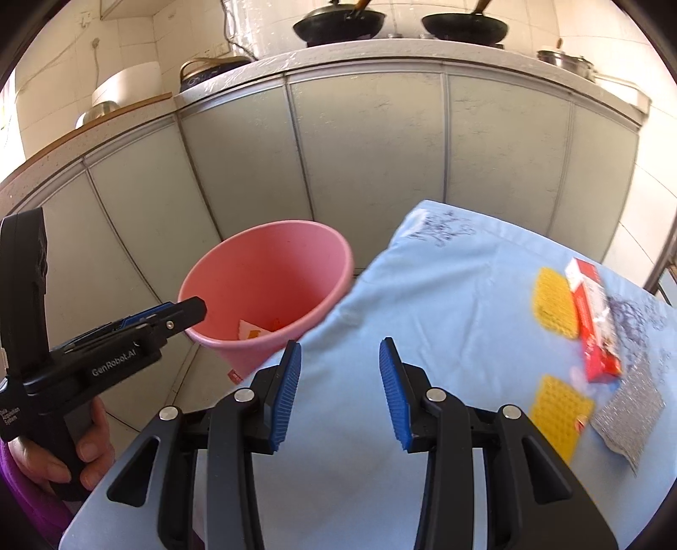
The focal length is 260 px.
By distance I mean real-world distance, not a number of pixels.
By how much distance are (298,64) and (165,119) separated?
429mm

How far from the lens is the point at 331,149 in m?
0.63

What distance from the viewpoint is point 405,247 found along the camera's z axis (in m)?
0.29

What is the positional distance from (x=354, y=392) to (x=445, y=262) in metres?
0.17

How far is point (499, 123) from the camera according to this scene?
488 mm

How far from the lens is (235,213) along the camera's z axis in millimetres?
820

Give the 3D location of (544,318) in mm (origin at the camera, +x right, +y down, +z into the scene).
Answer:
(192, 37, 187)

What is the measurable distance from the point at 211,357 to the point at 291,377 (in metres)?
0.82

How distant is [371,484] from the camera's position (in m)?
0.13

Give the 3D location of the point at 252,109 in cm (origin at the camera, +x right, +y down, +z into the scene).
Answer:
(-23.6, -46.0, 57.1)

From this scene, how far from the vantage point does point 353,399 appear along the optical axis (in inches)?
7.22

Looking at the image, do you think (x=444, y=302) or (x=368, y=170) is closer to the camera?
(x=444, y=302)

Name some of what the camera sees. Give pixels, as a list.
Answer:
- red-and-white wrapper [593, 321]

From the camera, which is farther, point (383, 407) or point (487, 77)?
point (487, 77)

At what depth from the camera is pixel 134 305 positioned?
51.9cm

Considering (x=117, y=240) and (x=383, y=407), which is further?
(x=117, y=240)

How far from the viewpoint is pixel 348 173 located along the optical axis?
0.68 m

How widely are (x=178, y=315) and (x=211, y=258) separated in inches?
8.84
